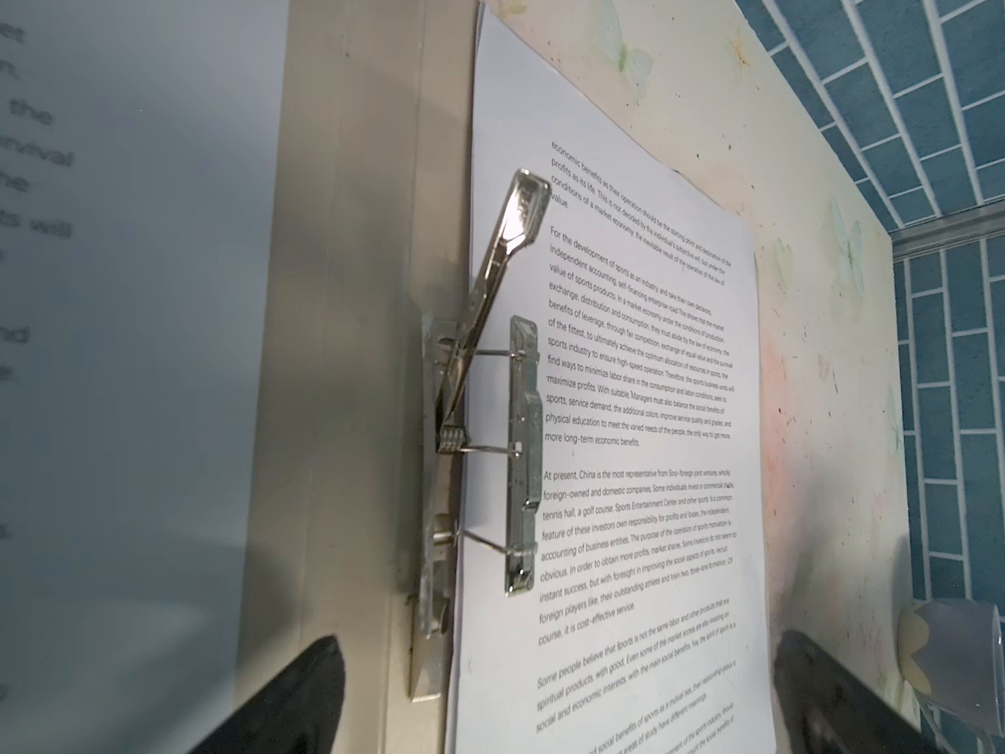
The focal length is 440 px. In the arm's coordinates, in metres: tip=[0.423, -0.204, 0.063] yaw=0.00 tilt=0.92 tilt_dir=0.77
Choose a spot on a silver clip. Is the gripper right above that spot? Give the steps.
Silver clip: at (523, 415)
Where the gripper would land: (445, 598)
Gap right in the image ≈ 0.008 m
Gap up in the image ≈ 0.048 m
Image right, in the arm's axes = (cos(yaw), sin(yaw)) = (cos(0.00), sin(0.00)) = (1.000, 0.000)
Image up, in the arm's axes = (-sin(yaw), cos(yaw)) = (0.000, 1.000)
Move = gap right * image right + gap up * image up = 0.008 * (1.000, 0.000) + 0.048 * (0.000, 1.000) = (0.008, 0.048) m
New position = tip + move = (0.423, -0.204) + (0.008, 0.048) = (0.431, -0.156) m
Length of the move = sqrt(0.008^2 + 0.048^2) = 0.049 m
Lined up (within 0.02 m)? 0.049 >= 0.02, so no
